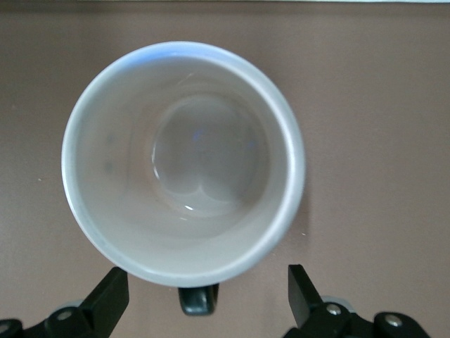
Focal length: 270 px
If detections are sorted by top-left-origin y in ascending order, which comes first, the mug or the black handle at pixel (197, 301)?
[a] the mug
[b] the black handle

[a]

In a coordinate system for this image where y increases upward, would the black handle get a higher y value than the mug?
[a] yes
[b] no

[b]

